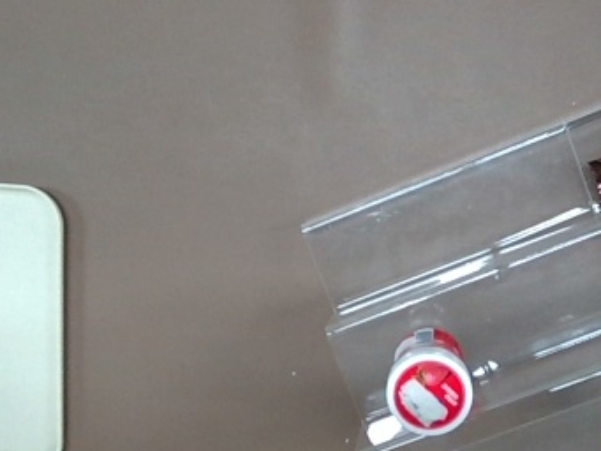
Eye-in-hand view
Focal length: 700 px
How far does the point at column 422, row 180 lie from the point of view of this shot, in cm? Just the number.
56.6
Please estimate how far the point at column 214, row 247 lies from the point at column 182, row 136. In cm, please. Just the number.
9.5
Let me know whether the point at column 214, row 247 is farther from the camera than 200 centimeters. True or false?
false
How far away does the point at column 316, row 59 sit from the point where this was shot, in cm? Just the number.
58.0
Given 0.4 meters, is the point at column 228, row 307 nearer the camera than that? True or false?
false
